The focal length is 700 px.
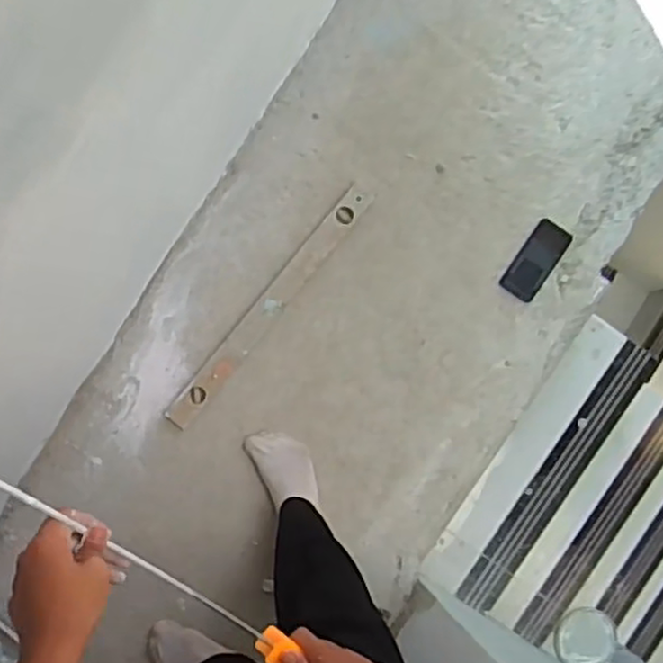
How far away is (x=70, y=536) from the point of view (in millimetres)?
556

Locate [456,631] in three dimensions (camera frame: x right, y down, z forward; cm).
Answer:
(21.0, 50.7, 116.5)

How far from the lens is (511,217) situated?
60.69 inches

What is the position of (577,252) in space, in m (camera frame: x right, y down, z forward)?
(0.516, -0.163, 1.564)

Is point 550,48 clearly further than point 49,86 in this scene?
Yes

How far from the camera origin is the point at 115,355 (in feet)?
4.525

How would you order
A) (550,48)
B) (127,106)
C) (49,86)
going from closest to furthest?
1. (49,86)
2. (127,106)
3. (550,48)

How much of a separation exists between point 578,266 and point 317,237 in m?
0.568

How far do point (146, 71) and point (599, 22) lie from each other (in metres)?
1.229

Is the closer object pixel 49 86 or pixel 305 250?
pixel 49 86

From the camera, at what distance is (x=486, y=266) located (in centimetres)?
152.5

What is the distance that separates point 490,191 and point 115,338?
0.831 meters

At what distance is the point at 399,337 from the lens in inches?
59.31

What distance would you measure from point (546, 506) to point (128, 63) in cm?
152.3

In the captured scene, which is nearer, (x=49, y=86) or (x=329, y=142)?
(x=49, y=86)

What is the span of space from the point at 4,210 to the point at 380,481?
102.7cm

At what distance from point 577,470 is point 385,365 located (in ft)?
2.040

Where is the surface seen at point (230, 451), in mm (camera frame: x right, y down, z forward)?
(-203, 241, 1381)

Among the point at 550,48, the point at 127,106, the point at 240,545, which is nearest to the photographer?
the point at 127,106

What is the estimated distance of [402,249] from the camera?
4.925 ft

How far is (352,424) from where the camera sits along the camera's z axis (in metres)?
1.443

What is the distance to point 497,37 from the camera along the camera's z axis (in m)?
1.592

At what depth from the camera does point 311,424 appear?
1.463m
